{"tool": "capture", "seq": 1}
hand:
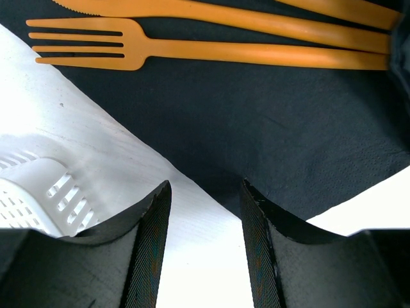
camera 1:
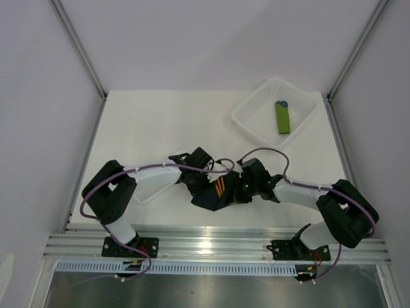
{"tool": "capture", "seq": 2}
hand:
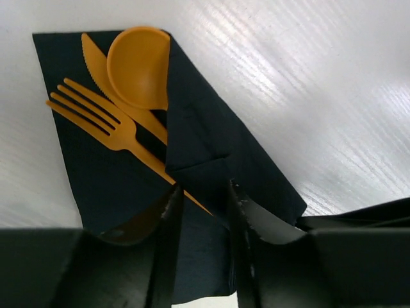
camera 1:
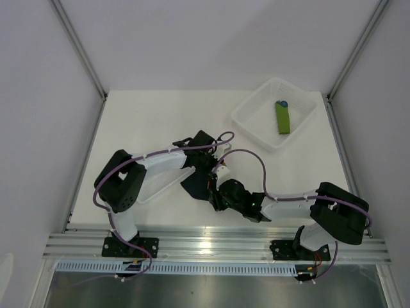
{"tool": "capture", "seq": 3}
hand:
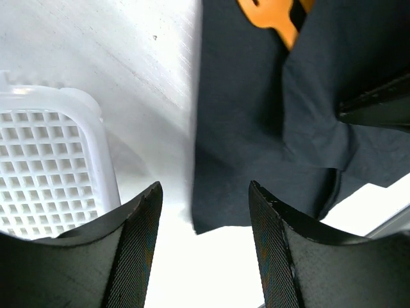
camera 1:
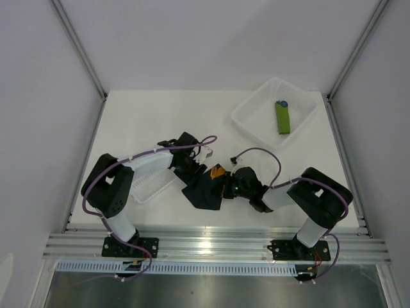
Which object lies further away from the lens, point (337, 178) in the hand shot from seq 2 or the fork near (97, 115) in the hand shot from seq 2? point (337, 178) in the hand shot from seq 2
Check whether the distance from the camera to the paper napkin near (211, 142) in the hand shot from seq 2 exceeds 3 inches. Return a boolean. true
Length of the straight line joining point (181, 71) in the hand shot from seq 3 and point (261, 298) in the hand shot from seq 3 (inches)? 9.2 inches
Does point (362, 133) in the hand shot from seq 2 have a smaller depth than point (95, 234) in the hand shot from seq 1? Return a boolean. false
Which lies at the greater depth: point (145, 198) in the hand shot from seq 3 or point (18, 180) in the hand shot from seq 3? point (18, 180) in the hand shot from seq 3
